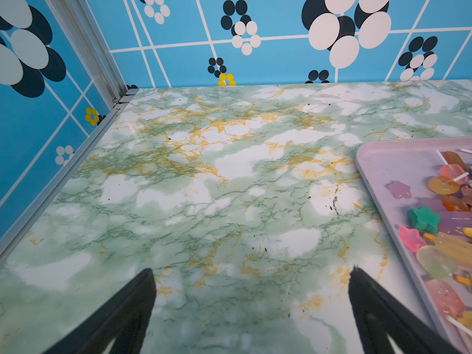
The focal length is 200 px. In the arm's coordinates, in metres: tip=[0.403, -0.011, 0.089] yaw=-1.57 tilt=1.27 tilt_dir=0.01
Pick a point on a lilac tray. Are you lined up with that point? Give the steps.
Lilac tray: pixel (406, 161)
Going straight down, the gripper lands at: (251, 316)
Offset right in the picture ≈ 0.193 m
Offset up in the picture ≈ 0.145 m
Picture right, in the arm's axes = (cos(yaw), sin(yaw)) = (cos(-1.57), sin(-1.57)) = (0.001, -1.000)
Picture up, in the arm's axes = (-sin(yaw), cos(yaw)) = (1.000, 0.001)
Move = offset right × picture right + offset up × picture up = 0.193 × (0.001, -1.000) + 0.145 × (1.000, 0.001) = (0.145, -0.193) m
Target = tip + move = (0.403, -0.011) + (0.145, -0.193) = (0.548, -0.204) m
Length of the move = √(0.145² + (-0.193)²) = 0.241 m
Lined up (within 0.02 m)? 0.241 ≥ 0.02, so no
